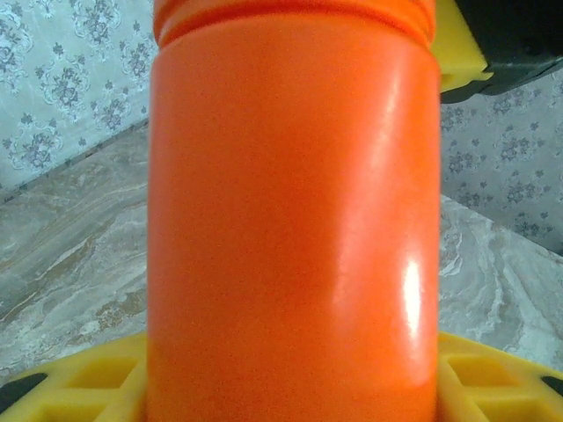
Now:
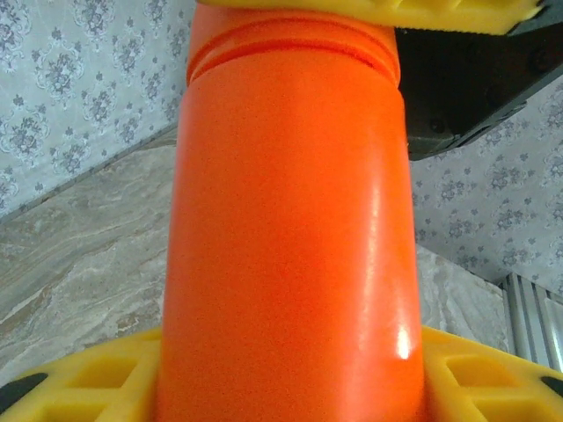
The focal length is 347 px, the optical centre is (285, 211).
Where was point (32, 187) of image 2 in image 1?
[75, 142]
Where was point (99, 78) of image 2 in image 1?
[137, 28]
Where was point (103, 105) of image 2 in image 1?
[141, 58]
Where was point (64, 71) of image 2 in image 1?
[101, 19]
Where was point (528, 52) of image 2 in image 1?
out of view
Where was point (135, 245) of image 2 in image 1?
hidden
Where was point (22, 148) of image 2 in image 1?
[64, 100]
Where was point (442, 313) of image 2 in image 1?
[498, 281]
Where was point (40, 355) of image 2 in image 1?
[86, 301]
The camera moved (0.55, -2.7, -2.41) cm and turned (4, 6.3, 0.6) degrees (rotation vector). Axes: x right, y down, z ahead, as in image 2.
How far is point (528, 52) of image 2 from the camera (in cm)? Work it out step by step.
In image 1: out of view, so can't triangulate
Depth: about 8.8 cm
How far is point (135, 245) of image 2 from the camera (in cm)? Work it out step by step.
In image 1: hidden, so can't triangulate
Depth: about 46.9 cm
